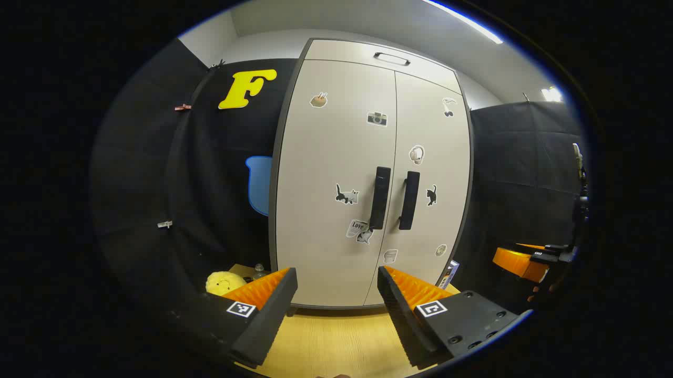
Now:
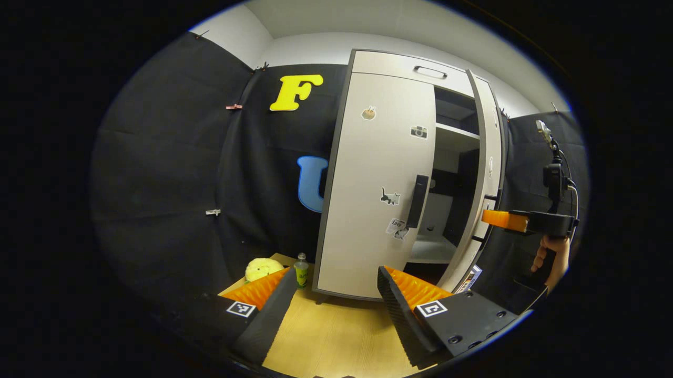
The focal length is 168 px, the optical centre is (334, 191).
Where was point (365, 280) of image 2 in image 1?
[331, 288]
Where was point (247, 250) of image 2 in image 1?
[203, 264]
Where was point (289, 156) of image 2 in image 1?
[238, 157]
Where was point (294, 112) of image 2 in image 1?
[243, 109]
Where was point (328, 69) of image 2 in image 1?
[284, 63]
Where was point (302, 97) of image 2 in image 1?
[252, 93]
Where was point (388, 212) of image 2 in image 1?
[346, 212]
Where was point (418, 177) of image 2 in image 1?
[379, 170]
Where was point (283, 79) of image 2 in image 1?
[235, 75]
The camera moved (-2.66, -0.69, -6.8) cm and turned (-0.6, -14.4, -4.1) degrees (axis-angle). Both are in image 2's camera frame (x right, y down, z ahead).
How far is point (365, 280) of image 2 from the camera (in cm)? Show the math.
Match in image 1: (331, 288)
Lens distortion: too large to triangulate
Depth by eye ≈ 47.3 cm
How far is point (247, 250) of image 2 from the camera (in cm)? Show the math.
Match in image 1: (203, 264)
Lens distortion: too large to triangulate
Depth by eye ≈ 96.9 cm
